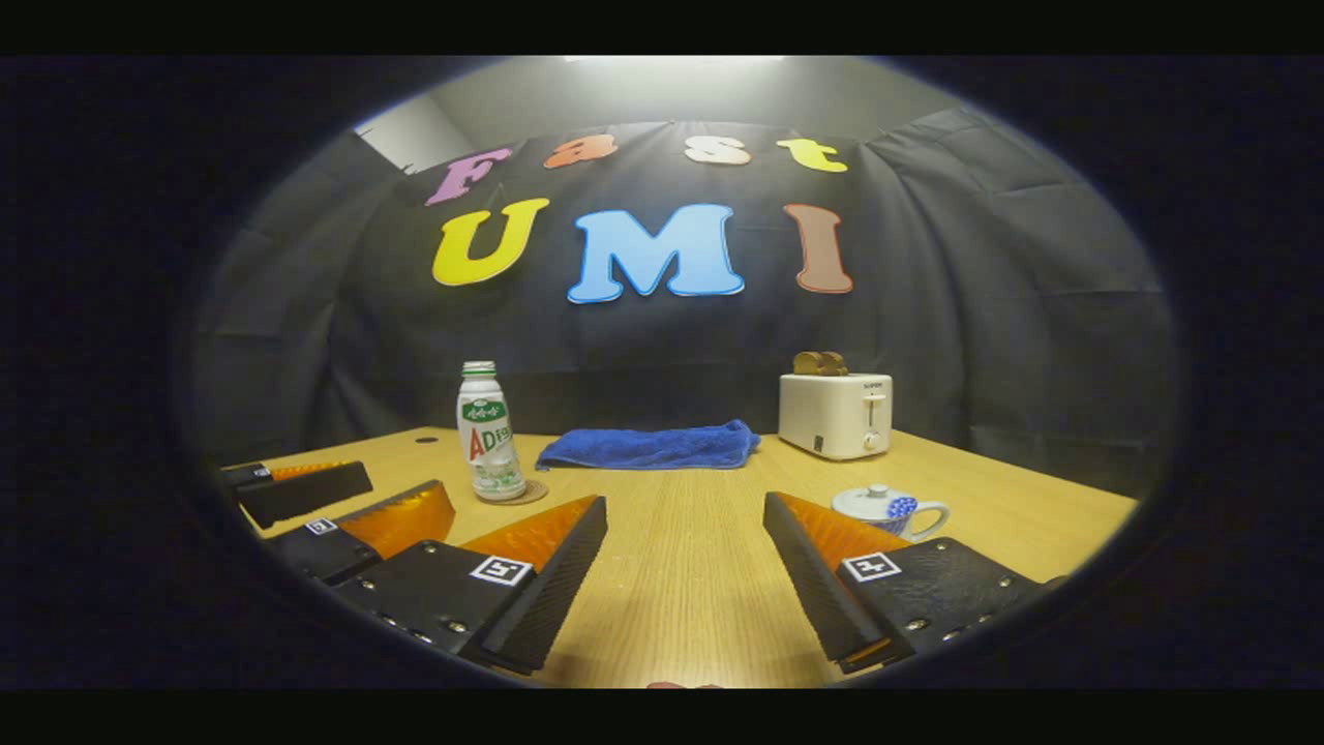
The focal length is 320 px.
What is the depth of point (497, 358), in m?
0.637
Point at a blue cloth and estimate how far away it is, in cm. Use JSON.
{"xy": [705, 446], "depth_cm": 53.2}
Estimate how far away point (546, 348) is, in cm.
66.2
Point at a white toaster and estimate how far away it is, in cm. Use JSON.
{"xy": [834, 412], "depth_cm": 44.9}
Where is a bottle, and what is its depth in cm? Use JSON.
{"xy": [480, 407], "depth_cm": 29.6}
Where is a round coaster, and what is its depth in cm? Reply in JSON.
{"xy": [535, 493], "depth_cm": 36.1}
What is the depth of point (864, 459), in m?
0.454
